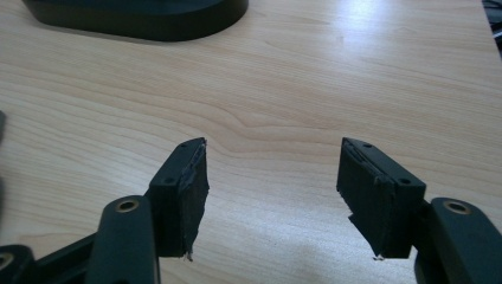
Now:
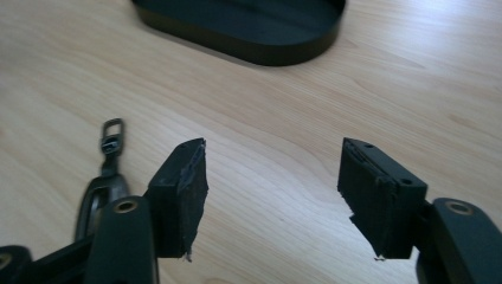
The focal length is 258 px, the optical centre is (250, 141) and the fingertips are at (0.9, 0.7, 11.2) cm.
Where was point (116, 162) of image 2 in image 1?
out of view
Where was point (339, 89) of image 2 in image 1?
[249, 50]
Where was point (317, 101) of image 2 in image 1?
[228, 63]
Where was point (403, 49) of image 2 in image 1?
[309, 12]
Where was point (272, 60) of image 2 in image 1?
[179, 34]
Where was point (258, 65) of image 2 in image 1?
[166, 42]
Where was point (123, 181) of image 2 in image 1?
out of view
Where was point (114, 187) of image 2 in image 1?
out of view
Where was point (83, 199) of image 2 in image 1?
out of view
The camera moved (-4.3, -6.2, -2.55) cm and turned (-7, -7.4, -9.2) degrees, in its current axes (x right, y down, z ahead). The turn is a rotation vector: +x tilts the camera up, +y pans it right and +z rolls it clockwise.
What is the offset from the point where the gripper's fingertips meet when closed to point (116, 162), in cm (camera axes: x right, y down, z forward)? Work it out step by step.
Match in image 1: out of view, so can't triangulate
Estimated depth ≈ 23.0 cm
Right of the camera = (x - centre x) · depth / focal length = (116 - 250) · 23.0 / 258 = -11.9 cm
Down from the camera = (y - centre y) · depth / focal length = (162 - 141) · 23.0 / 258 = 1.9 cm
From the fingertips = (right, down, depth) - fingertips = (-11.9, 1.9, 23.0) - (0.9, 0.7, 11.2) = (-12.8, 1.2, 11.8) cm
Would the fingertips close on that exact spot? no
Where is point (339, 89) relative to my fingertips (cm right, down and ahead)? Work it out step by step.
Match in image 1: (249, 50)
Lens distortion: small
With the camera's turn undone = (249, 50) rotated by (7, 7.4, 9.2) degrees = (301, 15)
Disparity in y = 15 - 89 = -74 px
Pixels from centre = 15 - 141 = -126 px
Depth = (focal length · move down - pixels from centre · move ahead) / disparity = (258 · (-6.2) - (-126) · (-2.55)) / (-74) = (-1599.6 - 321.3) / (-74) = -1920.9 / (-74) = 26.0 cm
Right of the camera = (x - centre x) · depth / focal length = (339 - 250) · 26.0 / 258 = 9.0 cm
Down from the camera = (y - centre y) · depth / focal length = (89 - 141) · 26.0 / 258 = -5.2 cm
From the fingertips = (right, down, depth) - fingertips = (9.0, -5.2, 26.0) - (0.9, 0.7, 11.2) = (8.1, -5.9, 14.8) cm
Would the fingertips close on that exact spot? no
